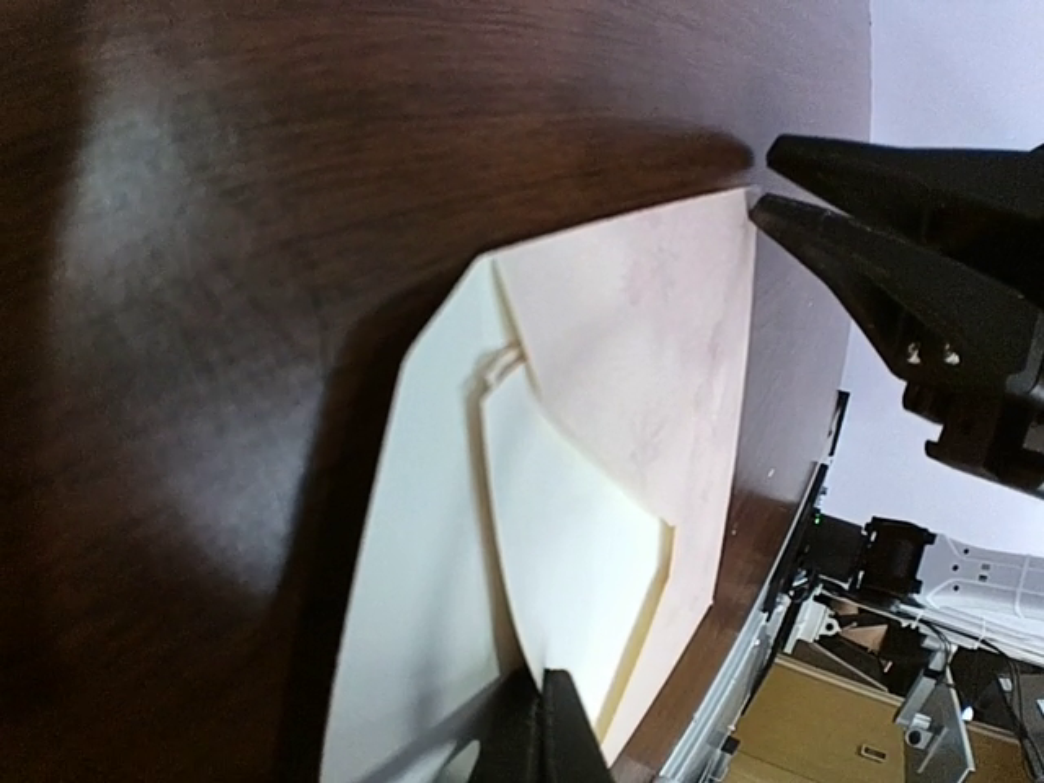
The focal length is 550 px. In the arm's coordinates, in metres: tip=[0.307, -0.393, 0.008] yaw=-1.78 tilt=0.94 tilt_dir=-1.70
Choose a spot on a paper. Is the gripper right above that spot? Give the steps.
Paper: at (584, 553)
Spot straight below the gripper: (528, 685)
Gap right in the picture ≈ 0.014 m
Gap up in the picture ≈ 0.024 m
Picture right, in the arm's axes = (cos(yaw), sin(yaw)) = (cos(-1.78), sin(-1.78)) = (-0.208, -0.978)
Picture up, in the arm's axes = (-sin(yaw), cos(yaw)) = (0.978, -0.208)
Move = gap right × picture right + gap up × picture up = 0.014 × (-0.208, -0.978) + 0.024 × (0.978, -0.208) = (0.021, -0.019) m
New position = tip + move = (0.307, -0.393) + (0.021, -0.019) = (0.328, -0.412) m
Length of the move = √(0.021² + (-0.019)²) = 0.028 m
Lined up (within 0.02 m)? 0.028 ≥ 0.02, so no
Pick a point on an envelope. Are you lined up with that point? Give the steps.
Envelope: at (545, 517)
Spot straight below the gripper: (528, 685)
Gap right in the picture ≈ 0.002 m
Gap up in the picture ≈ 0.037 m
Picture right, in the arm's axes = (cos(yaw), sin(yaw)) = (cos(-1.78), sin(-1.78)) = (-0.208, -0.978)
Picture up, in the arm's axes = (-sin(yaw), cos(yaw)) = (0.978, -0.208)
Move = gap right × picture right + gap up × picture up = 0.002 × (-0.208, -0.978) + 0.037 × (0.978, -0.208) = (0.036, -0.010) m
New position = tip + move = (0.307, -0.393) + (0.036, -0.010) = (0.343, -0.403) m
Length of the move = √(0.036² + (-0.010)²) = 0.037 m
Lined up (within 0.02 m)? 0.037 ≥ 0.02, so no
